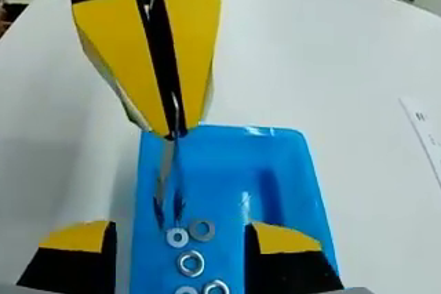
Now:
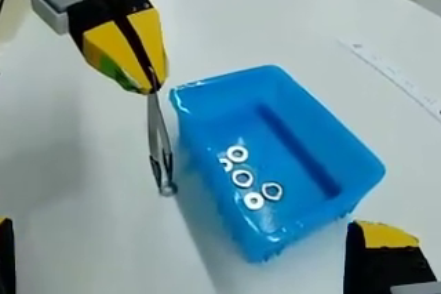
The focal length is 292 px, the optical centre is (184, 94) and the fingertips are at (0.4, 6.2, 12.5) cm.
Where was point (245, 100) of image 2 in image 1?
[249, 161]
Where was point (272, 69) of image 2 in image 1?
[293, 135]
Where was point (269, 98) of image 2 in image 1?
[277, 167]
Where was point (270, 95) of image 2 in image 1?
[279, 165]
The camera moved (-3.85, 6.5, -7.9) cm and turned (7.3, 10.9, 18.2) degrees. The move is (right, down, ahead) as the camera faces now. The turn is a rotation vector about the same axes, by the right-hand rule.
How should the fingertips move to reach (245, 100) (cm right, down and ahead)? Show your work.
Match in image 1: (249, 161)
Lens distortion: small
With the camera's turn undone = (249, 161) rotated by (-7.3, -10.9, -18.2) degrees = (218, 183)
Parallax in y = 183 - 100 = 83 px
Pixels from centre = 183 - 94 = 89 px
Depth = (focal length · move down - pixels from centre · move ahead) / parallax = (292 · 6.5 - 89 · (-7.9)) / 83 = (1898 - (-703.1)) / 83 = 2601.1 / 83 = 31.3 cm
Right of the camera ≈ 6.8 cm
Down from the camera ≈ 0.6 cm
From the fingertips = (right, down, depth) - fingertips = (6.8, 0.6, 31.3) - (0.4, 6.2, 12.5) = (6.4, -5.6, 18.8) cm
Between the fingers? no
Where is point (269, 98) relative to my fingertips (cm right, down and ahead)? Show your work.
Match in image 1: (277, 167)
Lens distortion: small
With the camera's turn undone = (277, 167) rotated by (-7.3, -10.9, -18.2) degrees = (245, 179)
Parallax in y = 179 - 98 = 81 px
Pixels from centre = 179 - 94 = 85 px
Depth = (focal length · move down - pixels from centre · move ahead) / parallax = (292 · 6.5 - 85 · (-7.9)) / 81 = (1898 - (-671.5)) / 81 = 2569.5 / 81 = 31.7 cm
Right of the camera ≈ 9.6 cm
Down from the camera ≈ 0.5 cm
From the fingertips = (right, down, depth) - fingertips = (9.6, 0.5, 31.7) - (0.4, 6.2, 12.5) = (9.2, -5.7, 19.2) cm
Between the fingers? no
